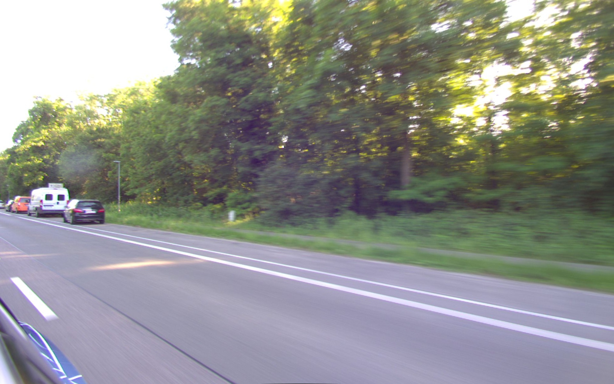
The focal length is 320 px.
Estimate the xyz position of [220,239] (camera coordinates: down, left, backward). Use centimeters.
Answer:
(190, 329, -1282)

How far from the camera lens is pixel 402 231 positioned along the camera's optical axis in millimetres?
12502

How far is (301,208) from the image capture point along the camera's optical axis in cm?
1665

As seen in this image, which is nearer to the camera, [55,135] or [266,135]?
[266,135]

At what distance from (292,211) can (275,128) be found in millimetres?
4826

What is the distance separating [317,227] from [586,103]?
11.3 metres

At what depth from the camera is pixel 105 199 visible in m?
37.5

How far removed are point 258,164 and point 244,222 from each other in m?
4.27

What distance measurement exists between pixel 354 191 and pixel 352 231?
118 inches

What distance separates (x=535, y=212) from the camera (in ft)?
42.8

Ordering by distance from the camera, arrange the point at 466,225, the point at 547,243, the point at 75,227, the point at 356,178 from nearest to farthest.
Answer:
the point at 547,243
the point at 466,225
the point at 356,178
the point at 75,227

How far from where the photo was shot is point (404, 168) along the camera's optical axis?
48.7 ft

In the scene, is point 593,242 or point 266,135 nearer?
point 593,242

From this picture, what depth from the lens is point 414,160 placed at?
15.4m

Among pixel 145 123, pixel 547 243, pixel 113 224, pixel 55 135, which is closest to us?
pixel 547 243

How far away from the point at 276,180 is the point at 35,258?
10973mm

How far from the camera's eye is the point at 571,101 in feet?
39.1

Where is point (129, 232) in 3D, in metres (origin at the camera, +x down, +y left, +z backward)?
(1.97, 8.34, -15.41)

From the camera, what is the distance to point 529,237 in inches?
394

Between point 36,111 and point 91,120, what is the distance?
18.9 m

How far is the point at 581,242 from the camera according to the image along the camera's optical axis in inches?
357

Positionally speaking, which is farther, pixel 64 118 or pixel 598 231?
pixel 64 118

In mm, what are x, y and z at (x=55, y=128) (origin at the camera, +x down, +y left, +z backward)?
(-10876, 44283, -57200)
